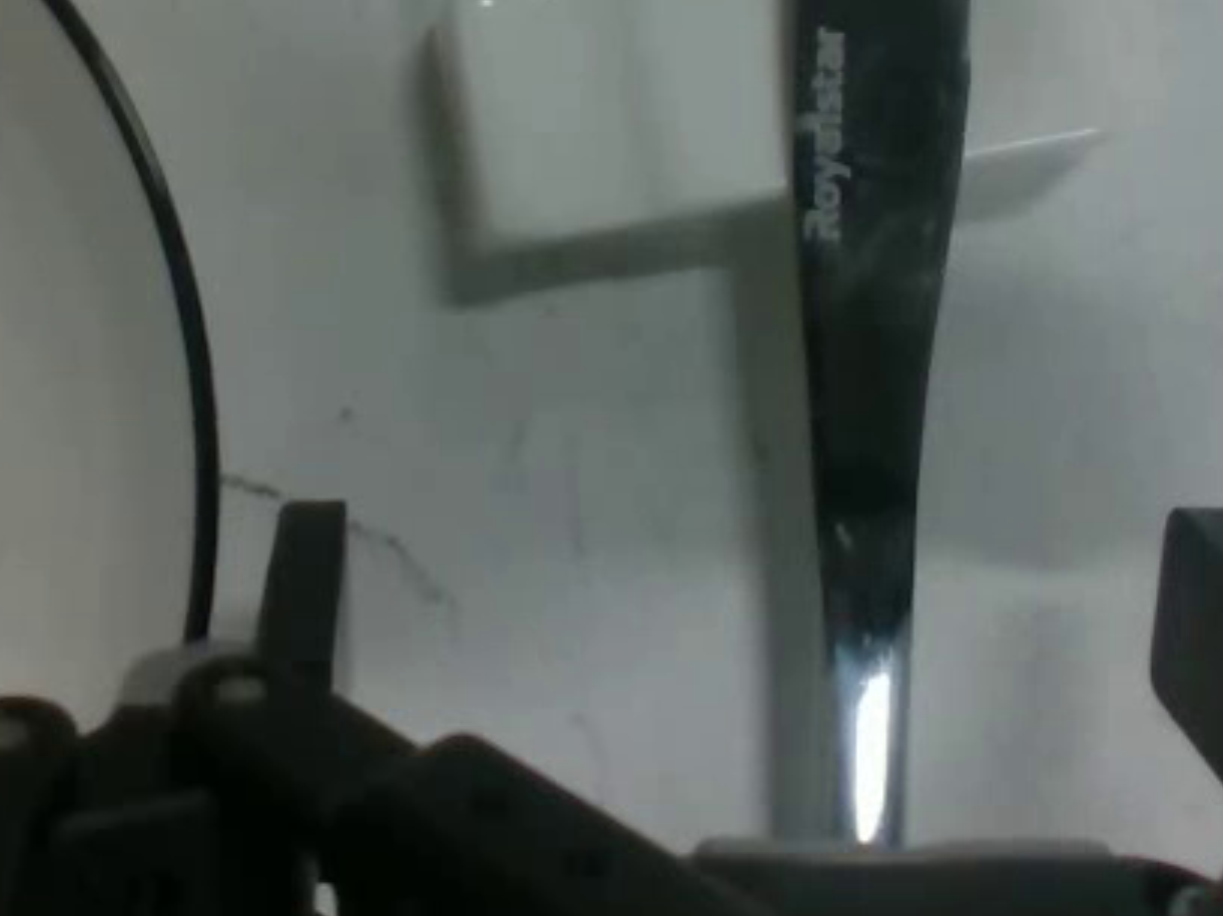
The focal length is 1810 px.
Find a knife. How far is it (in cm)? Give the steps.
Position in the image: (878, 85)
Edges: (794, 177), (957, 177)
Size in pixels = 957 - 794 = 163 px
Real size ≈ 1.7 cm
Depth = focal length × real size / size in pixels = 1810 × 1.7 / 163 = 18.9 cm
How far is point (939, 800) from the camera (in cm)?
21.1
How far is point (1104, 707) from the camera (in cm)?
21.2
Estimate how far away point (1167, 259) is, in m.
0.215
